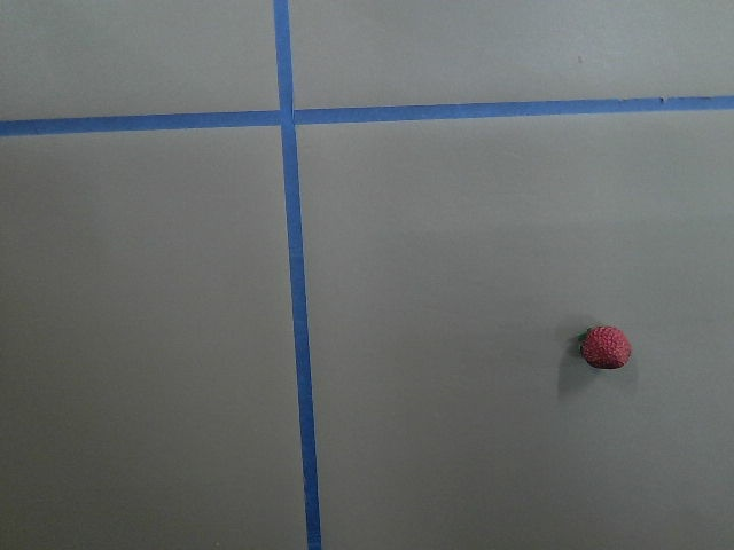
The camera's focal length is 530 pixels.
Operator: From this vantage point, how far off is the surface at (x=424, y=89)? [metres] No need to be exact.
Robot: Roughly 0.36 m.
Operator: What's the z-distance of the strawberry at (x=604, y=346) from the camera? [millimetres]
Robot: It's roughly 358 mm from the lens.
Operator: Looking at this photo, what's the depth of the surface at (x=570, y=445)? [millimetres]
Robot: I'd say 387 mm.
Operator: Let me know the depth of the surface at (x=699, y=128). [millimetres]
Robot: The camera is 380 mm from the surface at (x=699, y=128).
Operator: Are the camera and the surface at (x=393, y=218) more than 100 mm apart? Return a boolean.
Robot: True
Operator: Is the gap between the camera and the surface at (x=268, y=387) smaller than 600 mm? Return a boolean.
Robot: True
